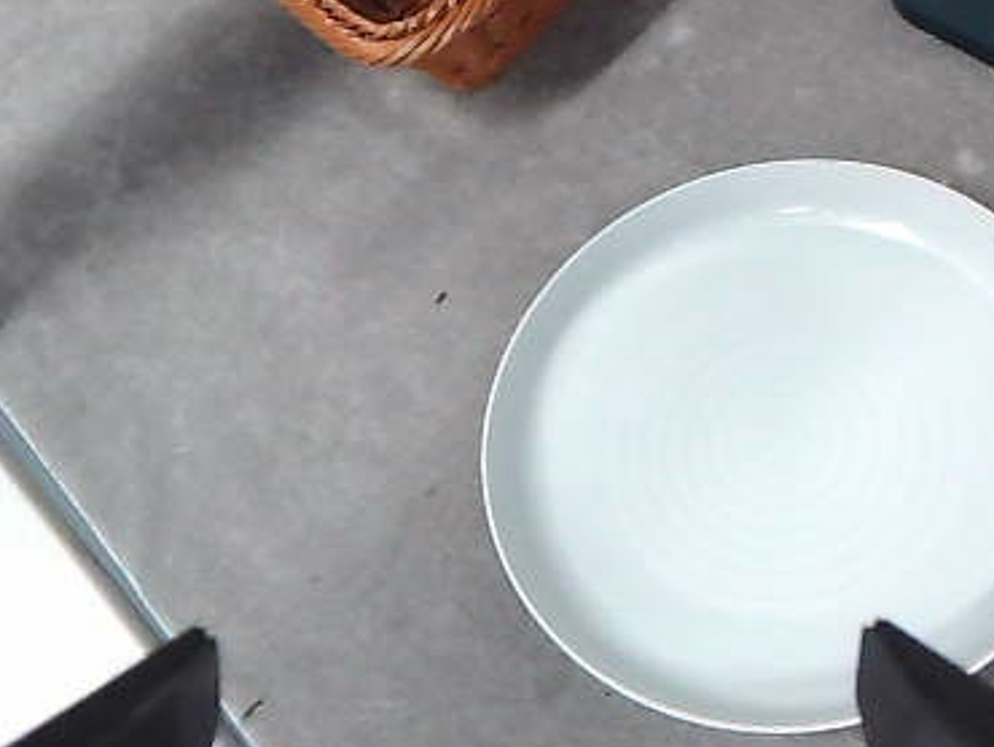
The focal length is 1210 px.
Work out how far the gripper fingertips are from the white plate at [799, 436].
=> 10.5 inches.
